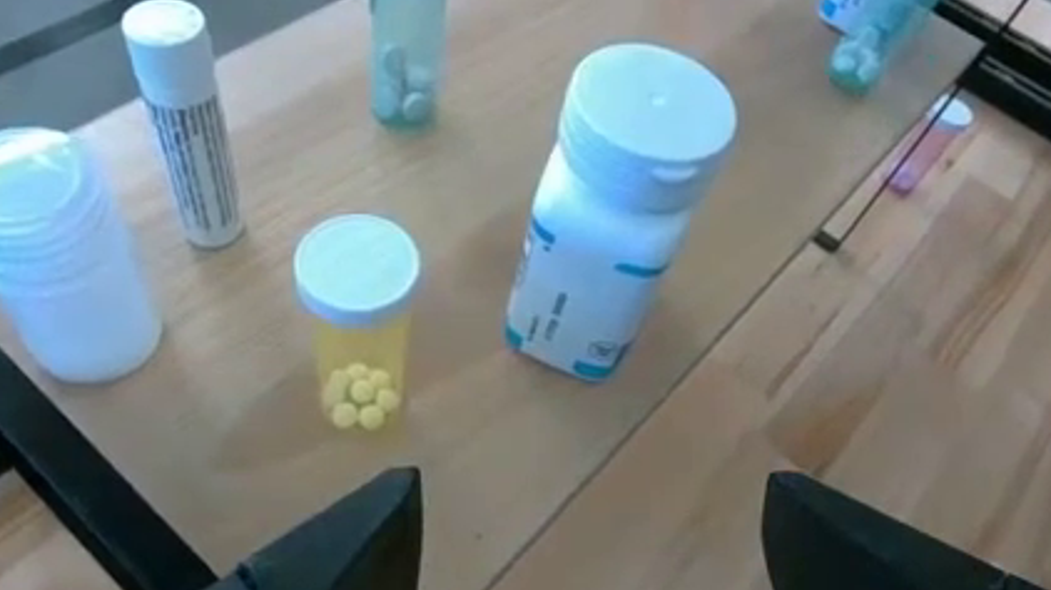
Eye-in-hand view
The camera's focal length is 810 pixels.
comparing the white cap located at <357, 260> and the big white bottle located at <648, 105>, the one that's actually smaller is the white cap.
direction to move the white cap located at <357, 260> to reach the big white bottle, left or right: right
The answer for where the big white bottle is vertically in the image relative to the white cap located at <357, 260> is up.
